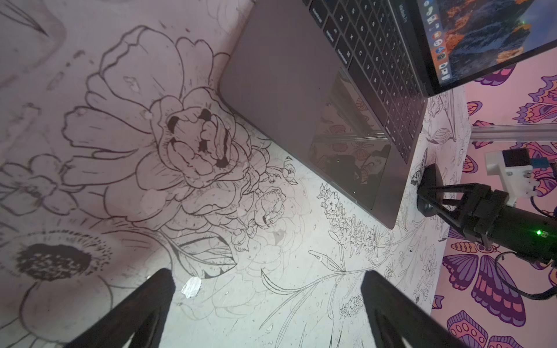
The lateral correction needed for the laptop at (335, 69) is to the right.
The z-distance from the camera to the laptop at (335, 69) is 171 mm.
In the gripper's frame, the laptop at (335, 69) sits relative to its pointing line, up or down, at 85 mm up.
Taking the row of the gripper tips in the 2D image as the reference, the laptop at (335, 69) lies above it.
